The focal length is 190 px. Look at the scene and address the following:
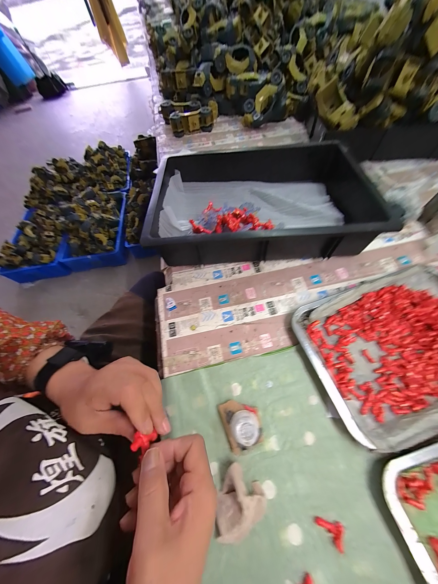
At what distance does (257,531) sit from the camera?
0.23m

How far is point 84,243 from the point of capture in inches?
48.92

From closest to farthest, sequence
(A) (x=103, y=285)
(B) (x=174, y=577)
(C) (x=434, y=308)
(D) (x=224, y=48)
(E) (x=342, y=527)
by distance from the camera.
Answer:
(B) (x=174, y=577) < (E) (x=342, y=527) < (C) (x=434, y=308) < (D) (x=224, y=48) < (A) (x=103, y=285)

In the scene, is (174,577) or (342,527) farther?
(342,527)

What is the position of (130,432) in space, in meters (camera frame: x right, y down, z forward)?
(-0.097, 0.154, 0.207)

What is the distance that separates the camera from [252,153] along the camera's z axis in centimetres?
47.4

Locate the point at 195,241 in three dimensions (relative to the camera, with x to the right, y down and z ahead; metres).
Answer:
(-0.041, -0.088, 0.328)

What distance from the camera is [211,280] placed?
39.3 cm

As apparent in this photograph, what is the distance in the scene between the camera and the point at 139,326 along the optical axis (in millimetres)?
453

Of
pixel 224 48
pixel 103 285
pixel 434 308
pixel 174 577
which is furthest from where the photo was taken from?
pixel 103 285

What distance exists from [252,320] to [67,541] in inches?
12.12

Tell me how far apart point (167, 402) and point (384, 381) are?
0.33 m

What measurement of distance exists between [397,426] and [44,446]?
0.42 m

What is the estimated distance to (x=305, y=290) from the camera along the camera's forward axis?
37.1 cm

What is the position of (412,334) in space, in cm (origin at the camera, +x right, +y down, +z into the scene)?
(32.3, 7.1, 31.5)

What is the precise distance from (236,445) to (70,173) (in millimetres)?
2197

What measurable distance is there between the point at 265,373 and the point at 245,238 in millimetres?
225

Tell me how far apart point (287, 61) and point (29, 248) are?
1.81m

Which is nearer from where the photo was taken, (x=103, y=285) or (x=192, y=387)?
(x=192, y=387)

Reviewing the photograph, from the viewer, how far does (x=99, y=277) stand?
4.359 feet

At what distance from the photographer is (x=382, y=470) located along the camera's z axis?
0.24m

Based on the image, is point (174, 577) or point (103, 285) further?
point (103, 285)

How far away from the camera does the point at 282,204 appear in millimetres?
471
